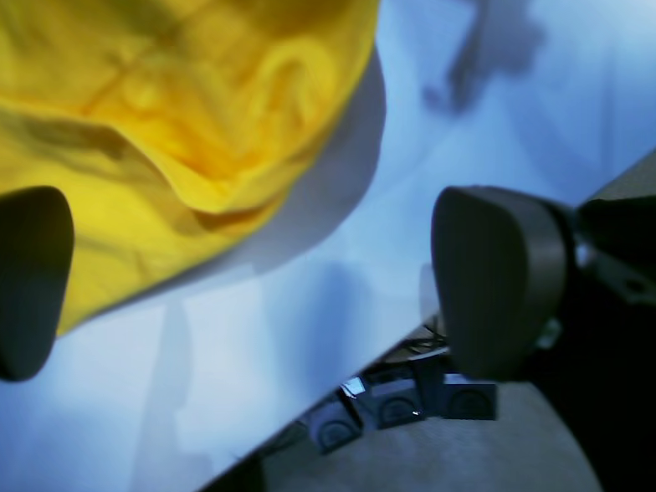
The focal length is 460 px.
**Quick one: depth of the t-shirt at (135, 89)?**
161 millimetres

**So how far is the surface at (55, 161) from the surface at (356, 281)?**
125 millimetres

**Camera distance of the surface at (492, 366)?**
75 millimetres

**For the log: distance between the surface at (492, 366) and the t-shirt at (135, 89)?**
150 millimetres

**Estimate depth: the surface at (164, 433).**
171 millimetres

